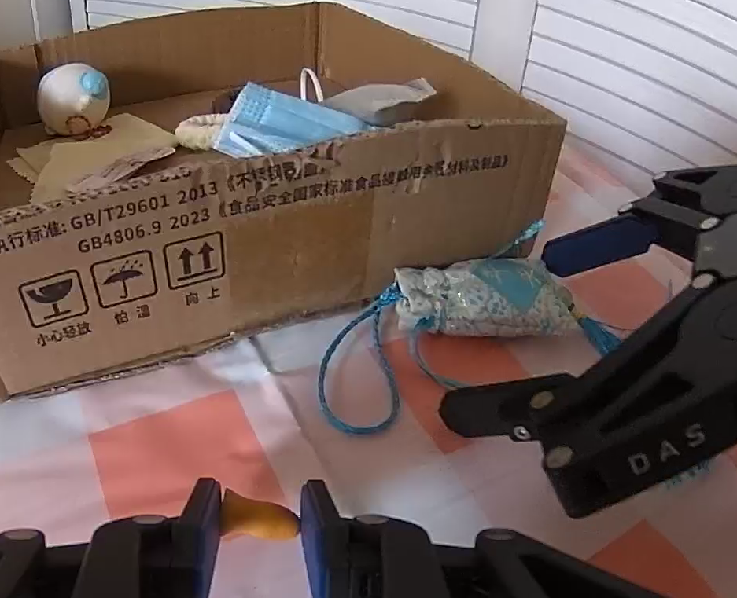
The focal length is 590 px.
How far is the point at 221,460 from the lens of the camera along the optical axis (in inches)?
7.18

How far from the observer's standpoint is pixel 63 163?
273 mm

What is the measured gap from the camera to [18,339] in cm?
16.8

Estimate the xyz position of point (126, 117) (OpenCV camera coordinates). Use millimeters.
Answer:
(-149, -120, 339)

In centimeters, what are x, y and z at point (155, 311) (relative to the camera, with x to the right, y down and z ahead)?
(-7.3, 0.4, 19.2)

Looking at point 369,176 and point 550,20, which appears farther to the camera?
point 550,20

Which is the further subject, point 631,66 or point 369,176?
point 631,66

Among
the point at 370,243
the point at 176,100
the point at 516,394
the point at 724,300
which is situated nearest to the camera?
the point at 724,300

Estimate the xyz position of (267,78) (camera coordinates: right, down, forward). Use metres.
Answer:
(-0.070, -0.166, 0.412)

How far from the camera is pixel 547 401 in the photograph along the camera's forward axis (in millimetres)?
160

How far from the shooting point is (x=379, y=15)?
55.5 centimetres

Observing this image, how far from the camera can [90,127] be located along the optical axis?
30.7 cm

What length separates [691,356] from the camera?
0.440 feet

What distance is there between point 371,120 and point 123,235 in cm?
12.5

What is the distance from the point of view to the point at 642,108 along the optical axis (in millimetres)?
416

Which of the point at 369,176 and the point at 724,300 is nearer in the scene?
the point at 724,300

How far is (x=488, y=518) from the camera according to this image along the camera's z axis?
177mm

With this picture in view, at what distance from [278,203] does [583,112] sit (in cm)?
35.8

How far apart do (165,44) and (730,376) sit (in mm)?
378

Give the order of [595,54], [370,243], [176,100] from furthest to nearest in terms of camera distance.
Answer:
[595,54]
[176,100]
[370,243]

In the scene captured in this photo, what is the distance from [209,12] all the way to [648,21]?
0.32 meters

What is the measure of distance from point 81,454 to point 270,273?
0.303 feet

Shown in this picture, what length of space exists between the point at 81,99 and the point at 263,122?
13.8 cm
